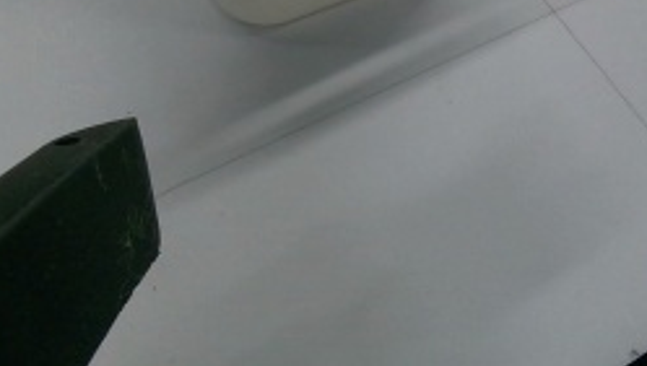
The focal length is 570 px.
Prompt: I'm trying to figure out if point (572,320) or point (235,105) is closer to the camera. Which?
Response: point (572,320)

Prompt: Out of point (206,86) and point (388,260), which is closer in?
Response: point (388,260)

Prompt: depth of point (219,232)
Response: 6.5 inches

Prompt: Tell me the distance from the camera to point (365,175).
Response: 6.7 inches

